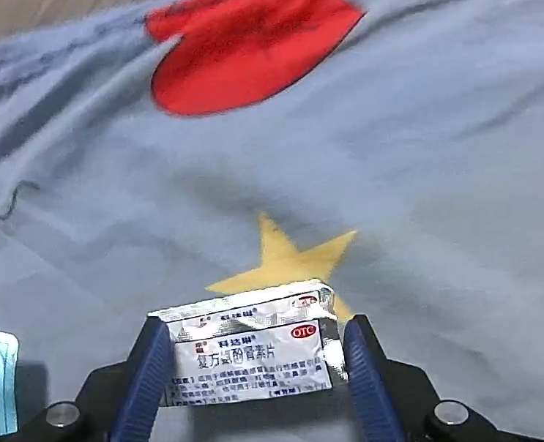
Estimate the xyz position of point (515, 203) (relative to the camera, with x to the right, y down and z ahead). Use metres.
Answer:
(0.087, -0.006, 0.144)

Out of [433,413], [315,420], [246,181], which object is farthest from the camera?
[246,181]

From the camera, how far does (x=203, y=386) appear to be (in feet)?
0.398

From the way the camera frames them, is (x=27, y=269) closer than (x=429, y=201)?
No

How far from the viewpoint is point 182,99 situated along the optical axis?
0.586ft

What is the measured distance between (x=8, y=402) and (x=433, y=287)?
162 millimetres

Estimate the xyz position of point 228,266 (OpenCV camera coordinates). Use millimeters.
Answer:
(-16, 16, 163)

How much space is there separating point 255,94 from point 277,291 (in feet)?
0.282

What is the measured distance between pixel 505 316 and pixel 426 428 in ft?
0.263

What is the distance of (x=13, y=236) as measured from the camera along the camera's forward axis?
7.32 inches

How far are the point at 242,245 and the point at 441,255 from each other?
0.232 feet

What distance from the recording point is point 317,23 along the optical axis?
17.1cm

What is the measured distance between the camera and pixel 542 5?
0.153 m

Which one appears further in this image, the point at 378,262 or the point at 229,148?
the point at 229,148

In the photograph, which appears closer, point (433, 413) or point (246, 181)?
point (433, 413)

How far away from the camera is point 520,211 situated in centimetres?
14.3

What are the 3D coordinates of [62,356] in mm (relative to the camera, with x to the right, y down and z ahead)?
(-87, 57, 168)

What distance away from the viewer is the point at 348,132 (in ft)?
0.537

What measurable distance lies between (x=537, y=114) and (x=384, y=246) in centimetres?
8.1

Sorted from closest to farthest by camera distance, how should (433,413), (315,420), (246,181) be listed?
(433,413)
(315,420)
(246,181)

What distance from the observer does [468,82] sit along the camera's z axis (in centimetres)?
15.6

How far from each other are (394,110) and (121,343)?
138mm

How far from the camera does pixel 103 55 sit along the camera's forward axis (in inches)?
7.19
